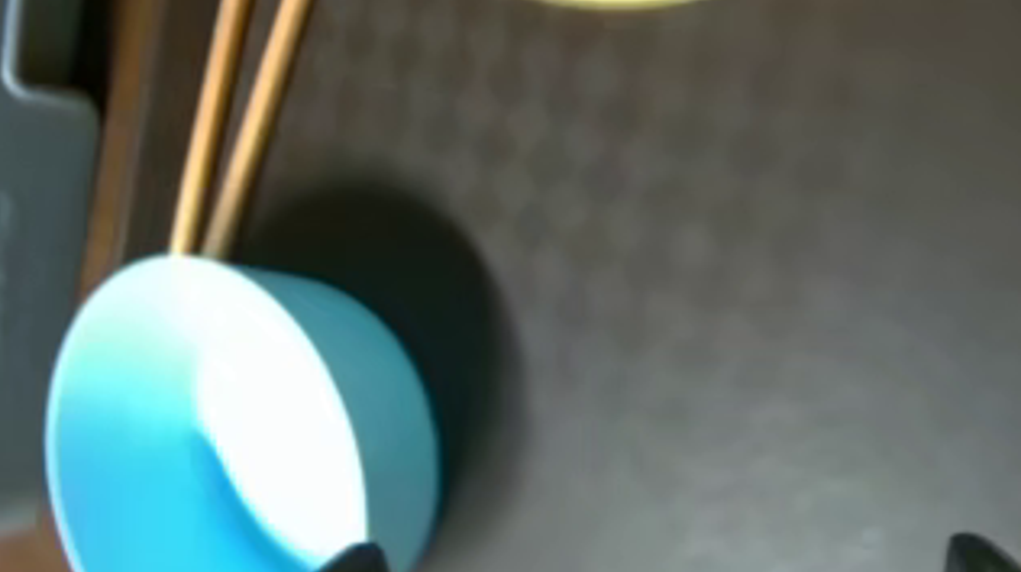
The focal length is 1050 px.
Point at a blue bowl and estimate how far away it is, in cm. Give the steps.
Pixel: (243, 447)
Edges: (56, 521), (403, 355)
Size in the image = √((403 - 56)² + (521 - 355)²) = 385 px
Physical size ≈ 11.3 cm
Distance from the camera = focal length × physical size / size in the image = 1050 × 11.3 / 385 = 30.8 cm
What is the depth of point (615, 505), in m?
0.28
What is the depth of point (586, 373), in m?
0.28
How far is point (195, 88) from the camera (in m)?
0.33
